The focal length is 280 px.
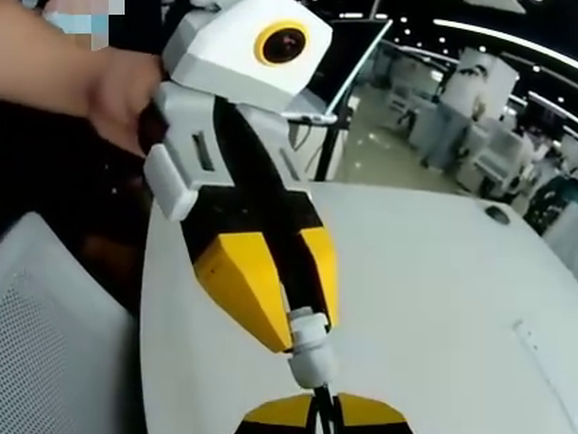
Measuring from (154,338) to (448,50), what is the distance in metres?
5.951

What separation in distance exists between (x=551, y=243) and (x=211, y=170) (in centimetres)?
117.2

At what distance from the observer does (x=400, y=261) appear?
17.97 inches

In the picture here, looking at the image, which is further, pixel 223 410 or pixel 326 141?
pixel 326 141

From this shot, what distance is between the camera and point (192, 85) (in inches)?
4.89

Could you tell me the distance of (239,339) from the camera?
28.9cm

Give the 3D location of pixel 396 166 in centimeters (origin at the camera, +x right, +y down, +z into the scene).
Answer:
(118.1, -59.0, 299.3)

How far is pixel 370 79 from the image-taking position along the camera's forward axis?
15.688ft

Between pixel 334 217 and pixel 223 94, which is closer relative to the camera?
pixel 223 94

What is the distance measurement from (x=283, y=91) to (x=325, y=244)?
0.298ft

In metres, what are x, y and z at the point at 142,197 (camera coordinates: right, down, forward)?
(-0.436, -0.070, 0.770)

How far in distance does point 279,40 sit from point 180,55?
1.86 inches

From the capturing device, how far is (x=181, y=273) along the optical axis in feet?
1.152

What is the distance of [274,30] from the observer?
11.3 cm

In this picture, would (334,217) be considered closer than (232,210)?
No

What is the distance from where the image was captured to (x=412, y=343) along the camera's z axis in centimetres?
31.9

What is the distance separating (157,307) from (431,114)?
12.669 ft

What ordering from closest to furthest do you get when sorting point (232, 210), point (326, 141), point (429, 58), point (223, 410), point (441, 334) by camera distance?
point (232, 210)
point (223, 410)
point (441, 334)
point (326, 141)
point (429, 58)

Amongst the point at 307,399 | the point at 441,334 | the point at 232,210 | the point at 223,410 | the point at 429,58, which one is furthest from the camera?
the point at 429,58

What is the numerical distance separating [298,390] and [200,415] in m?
0.104

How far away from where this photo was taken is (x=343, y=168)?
2.648 metres

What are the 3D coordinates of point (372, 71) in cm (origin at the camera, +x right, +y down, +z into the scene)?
(147.1, -279.6, 469.8)

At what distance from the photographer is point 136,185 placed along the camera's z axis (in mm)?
741
